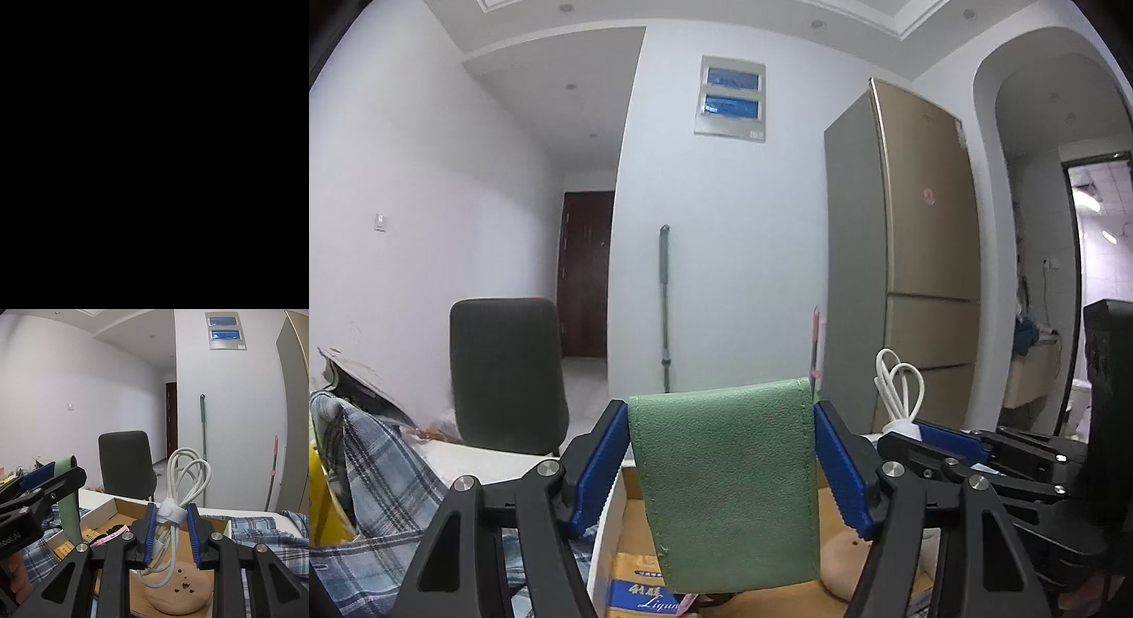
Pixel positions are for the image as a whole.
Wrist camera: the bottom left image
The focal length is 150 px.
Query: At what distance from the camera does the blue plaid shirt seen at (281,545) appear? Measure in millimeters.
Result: approximately 148 mm
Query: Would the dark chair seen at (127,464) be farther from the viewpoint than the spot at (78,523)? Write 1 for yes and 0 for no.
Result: 1
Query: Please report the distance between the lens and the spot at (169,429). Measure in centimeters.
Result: approximately 409 cm
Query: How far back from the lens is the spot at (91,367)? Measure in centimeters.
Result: approximately 173 cm
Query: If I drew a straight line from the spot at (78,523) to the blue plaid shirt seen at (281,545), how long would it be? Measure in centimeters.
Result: approximately 28 cm
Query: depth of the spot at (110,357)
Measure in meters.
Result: approximately 2.00 m
